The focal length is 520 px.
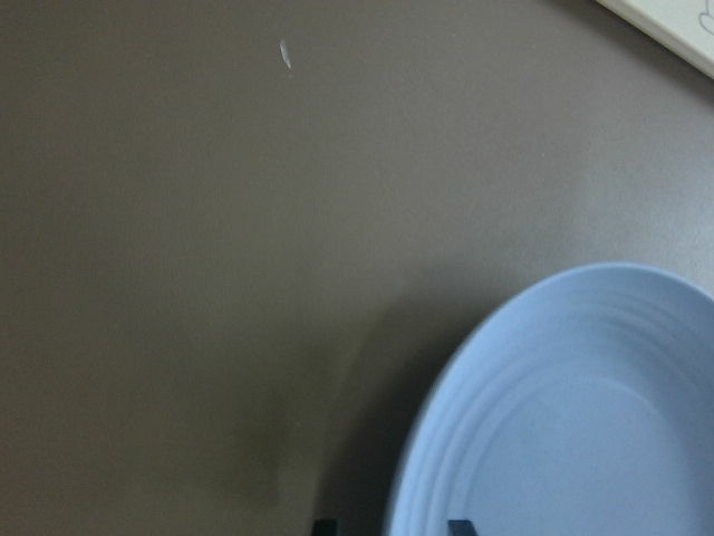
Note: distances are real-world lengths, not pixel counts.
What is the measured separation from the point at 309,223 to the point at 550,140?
12.7 centimetres

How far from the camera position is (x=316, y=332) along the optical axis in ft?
0.617

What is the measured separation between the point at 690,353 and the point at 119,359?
239 millimetres

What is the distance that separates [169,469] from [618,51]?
285 mm

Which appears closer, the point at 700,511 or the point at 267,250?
the point at 267,250

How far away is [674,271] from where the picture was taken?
26.2 centimetres

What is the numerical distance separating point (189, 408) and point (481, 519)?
11.6 centimetres

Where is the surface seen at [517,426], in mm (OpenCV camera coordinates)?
(64, 62, 207)

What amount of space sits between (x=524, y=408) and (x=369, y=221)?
3.85 inches

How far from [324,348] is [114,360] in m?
0.069

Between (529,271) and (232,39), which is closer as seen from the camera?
(232,39)

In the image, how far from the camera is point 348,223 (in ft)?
0.655

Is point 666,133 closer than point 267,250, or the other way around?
point 267,250

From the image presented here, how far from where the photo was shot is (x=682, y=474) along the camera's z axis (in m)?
0.238

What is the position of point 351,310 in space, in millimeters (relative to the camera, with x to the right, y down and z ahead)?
(-2, 15, 195)

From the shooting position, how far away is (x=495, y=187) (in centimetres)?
22.8

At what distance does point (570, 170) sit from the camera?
0.806ft

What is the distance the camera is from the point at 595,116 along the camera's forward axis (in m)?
0.257

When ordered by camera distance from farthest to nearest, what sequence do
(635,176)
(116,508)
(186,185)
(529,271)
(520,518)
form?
(635,176) > (529,271) > (520,518) > (186,185) > (116,508)

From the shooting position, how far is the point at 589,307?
8.56 inches

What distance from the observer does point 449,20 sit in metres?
0.232

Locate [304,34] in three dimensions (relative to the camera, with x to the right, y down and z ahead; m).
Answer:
(-0.021, -0.093, 0.204)

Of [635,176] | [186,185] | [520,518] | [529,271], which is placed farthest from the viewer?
[635,176]
